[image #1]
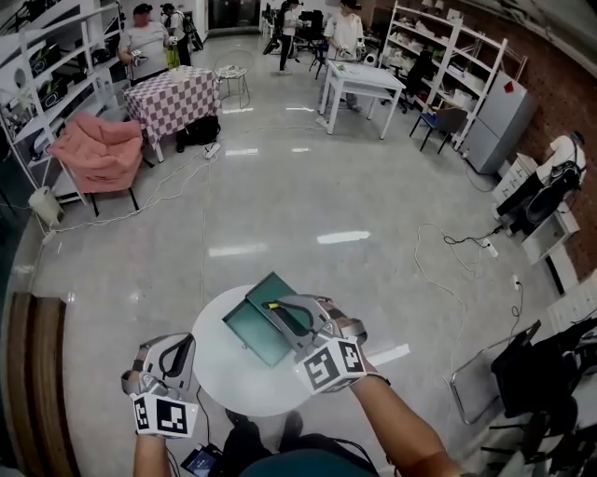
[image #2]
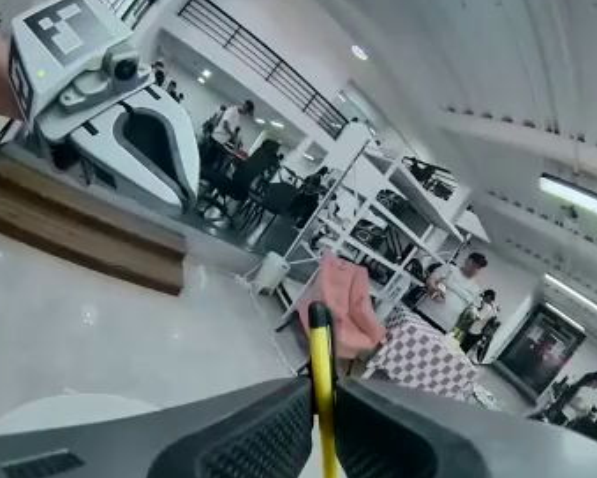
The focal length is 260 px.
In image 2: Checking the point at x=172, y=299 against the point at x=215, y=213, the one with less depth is the point at x=172, y=299.
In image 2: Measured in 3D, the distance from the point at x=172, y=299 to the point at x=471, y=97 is 15.7 feet.
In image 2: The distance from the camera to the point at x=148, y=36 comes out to 24.7 feet.
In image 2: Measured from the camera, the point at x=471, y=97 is 10.7 feet away.
